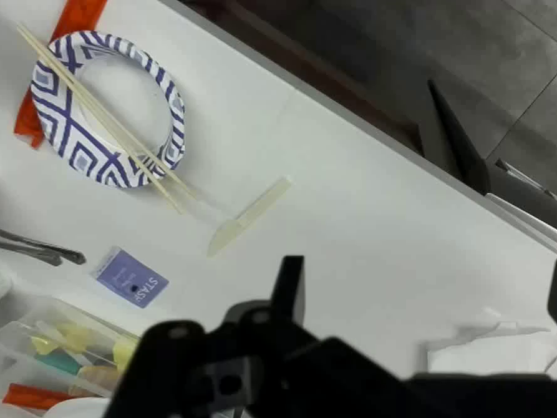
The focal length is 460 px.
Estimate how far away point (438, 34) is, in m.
1.187
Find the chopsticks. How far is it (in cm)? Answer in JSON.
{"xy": [100, 113], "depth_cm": 47.4}
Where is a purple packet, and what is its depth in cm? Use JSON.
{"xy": [130, 277], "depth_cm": 57.9}
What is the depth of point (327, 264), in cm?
55.1
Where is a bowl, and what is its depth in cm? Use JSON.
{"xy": [55, 134], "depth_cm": 45.7}
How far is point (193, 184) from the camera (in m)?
0.511
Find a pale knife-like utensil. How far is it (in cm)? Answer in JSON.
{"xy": [249, 215], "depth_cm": 52.6}
